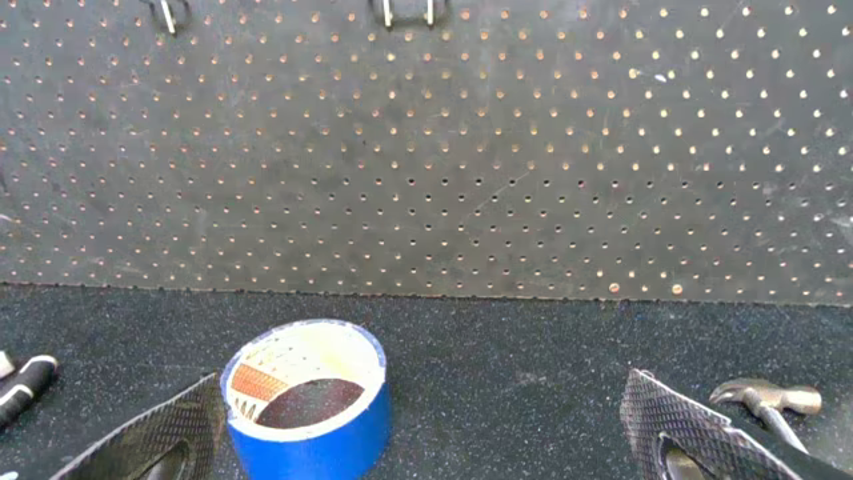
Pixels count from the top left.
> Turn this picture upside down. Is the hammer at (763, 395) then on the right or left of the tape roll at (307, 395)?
left
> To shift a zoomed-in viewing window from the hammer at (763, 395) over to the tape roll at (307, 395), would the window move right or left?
left
